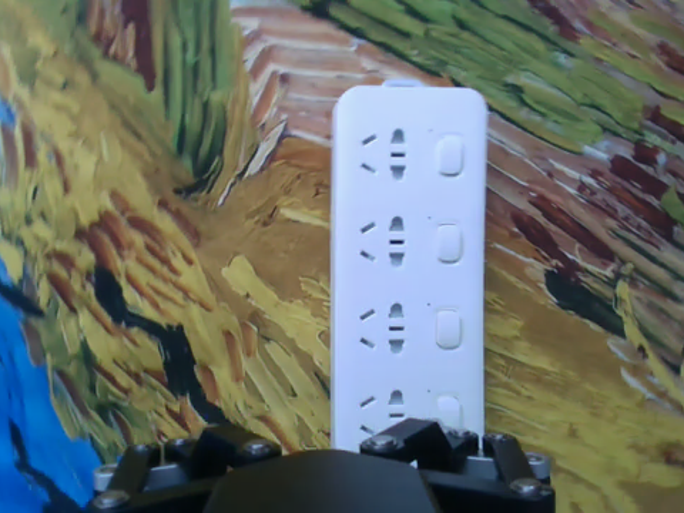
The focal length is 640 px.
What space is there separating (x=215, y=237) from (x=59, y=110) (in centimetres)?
9.8

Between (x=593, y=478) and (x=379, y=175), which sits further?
(x=593, y=478)

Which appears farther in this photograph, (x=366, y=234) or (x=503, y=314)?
(x=503, y=314)

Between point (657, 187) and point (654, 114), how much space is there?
0.127 ft

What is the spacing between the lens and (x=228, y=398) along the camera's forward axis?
331 millimetres

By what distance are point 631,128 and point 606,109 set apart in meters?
0.018

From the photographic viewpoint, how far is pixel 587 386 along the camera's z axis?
1.155 ft

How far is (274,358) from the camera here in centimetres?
33.3

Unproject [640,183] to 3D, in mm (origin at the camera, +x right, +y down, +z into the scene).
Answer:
(160, -39, 349)

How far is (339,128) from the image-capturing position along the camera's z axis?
30.3 centimetres

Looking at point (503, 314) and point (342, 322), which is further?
point (503, 314)

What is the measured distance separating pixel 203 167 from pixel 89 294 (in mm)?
85

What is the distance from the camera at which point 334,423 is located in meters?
0.316

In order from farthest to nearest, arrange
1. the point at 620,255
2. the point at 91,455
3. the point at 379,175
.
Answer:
the point at 620,255, the point at 91,455, the point at 379,175

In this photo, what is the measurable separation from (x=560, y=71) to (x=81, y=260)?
264 millimetres

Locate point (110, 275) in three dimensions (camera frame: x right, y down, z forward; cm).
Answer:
(-11.6, 1.0, 32.1)

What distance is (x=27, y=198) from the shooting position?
0.315m

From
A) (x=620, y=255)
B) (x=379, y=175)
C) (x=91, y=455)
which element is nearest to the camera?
(x=379, y=175)

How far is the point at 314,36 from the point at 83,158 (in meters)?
0.131

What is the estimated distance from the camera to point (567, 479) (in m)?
0.354

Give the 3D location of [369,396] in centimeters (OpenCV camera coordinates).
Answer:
(1.3, 6.8, 31.3)

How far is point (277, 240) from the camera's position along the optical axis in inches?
12.96

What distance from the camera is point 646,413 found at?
0.357 metres
